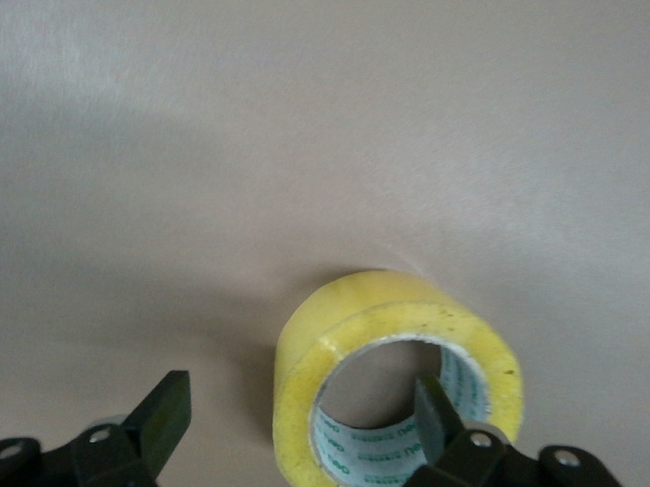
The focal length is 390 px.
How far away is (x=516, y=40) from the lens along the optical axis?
0.188 metres

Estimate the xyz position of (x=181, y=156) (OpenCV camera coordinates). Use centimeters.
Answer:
(-6.7, -4.2, 17.9)

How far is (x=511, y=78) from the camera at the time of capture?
0.191 meters

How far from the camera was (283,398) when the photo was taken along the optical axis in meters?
0.153

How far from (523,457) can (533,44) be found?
7.20 inches

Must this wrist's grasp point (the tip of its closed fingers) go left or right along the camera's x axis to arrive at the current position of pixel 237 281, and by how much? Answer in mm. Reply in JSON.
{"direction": "left", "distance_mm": 34}

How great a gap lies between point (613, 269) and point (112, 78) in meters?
0.272

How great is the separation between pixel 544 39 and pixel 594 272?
0.126 metres

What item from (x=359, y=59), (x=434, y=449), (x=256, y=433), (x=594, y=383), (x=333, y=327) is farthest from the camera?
(x=594, y=383)

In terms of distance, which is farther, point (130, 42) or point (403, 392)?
point (403, 392)

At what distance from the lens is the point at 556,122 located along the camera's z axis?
19.8cm

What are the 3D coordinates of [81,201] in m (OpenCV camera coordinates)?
(-0.112, -0.021, 0.177)

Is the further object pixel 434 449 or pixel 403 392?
pixel 403 392

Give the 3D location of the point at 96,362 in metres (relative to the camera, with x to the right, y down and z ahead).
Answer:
(-0.114, 0.056, 0.192)

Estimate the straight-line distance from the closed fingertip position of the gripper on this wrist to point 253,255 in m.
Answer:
0.070

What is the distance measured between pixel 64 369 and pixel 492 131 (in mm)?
241

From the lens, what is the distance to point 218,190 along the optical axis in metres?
0.184

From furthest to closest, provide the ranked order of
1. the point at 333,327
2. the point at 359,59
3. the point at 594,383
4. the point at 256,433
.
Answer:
the point at 594,383 → the point at 256,433 → the point at 359,59 → the point at 333,327

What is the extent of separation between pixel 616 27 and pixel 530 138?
6.7 cm

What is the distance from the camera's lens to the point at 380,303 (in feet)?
0.504

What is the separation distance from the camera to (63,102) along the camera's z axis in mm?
169

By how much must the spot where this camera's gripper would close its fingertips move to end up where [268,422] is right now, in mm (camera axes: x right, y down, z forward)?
(-21, 31, 44)

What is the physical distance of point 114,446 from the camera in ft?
0.327

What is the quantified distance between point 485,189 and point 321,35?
0.358ft

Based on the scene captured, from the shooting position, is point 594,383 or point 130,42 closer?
point 130,42

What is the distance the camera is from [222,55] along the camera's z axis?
174 mm

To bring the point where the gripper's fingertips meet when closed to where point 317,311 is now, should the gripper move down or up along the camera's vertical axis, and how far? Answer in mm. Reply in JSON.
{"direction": "up", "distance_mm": 34}
